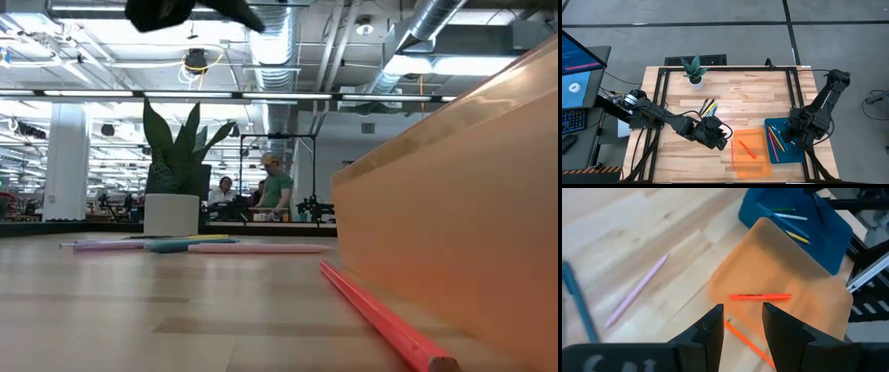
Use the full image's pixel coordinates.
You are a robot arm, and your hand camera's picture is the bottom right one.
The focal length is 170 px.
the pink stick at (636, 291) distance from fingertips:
8.4 in
